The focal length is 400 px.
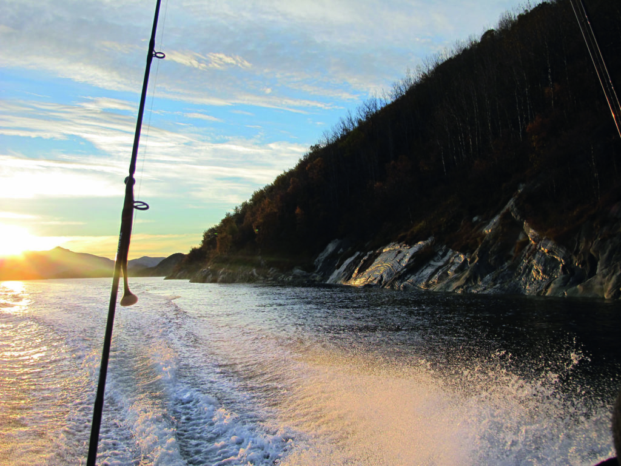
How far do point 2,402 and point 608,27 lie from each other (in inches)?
2287

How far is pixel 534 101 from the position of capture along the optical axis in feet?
164

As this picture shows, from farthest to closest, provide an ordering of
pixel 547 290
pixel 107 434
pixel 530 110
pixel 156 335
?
pixel 530 110 > pixel 547 290 > pixel 156 335 > pixel 107 434

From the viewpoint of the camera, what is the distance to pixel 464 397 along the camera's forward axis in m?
8.56

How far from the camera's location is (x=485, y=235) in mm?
35344

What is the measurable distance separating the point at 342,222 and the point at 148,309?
168 ft

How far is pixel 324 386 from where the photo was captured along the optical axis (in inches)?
385

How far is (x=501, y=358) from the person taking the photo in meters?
11.3

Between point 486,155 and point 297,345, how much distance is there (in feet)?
153

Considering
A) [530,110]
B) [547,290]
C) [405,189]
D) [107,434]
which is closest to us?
[107,434]

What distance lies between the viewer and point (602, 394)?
810 cm

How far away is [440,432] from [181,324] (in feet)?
54.4

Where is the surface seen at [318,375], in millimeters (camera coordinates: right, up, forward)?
(204, -3835, 10758)

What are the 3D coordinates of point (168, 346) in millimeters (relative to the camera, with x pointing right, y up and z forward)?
(-5398, -4316, 15141)

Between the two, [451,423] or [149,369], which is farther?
[149,369]

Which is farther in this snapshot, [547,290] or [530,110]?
[530,110]

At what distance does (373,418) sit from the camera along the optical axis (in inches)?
306

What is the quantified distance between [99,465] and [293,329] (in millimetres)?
11856

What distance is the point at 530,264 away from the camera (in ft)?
95.9

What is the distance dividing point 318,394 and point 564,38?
54.0 m

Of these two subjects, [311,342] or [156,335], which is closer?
[311,342]

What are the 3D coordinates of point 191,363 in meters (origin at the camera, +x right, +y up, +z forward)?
(-3.74, -4.13, 12.59)

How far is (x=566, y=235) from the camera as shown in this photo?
2741 cm
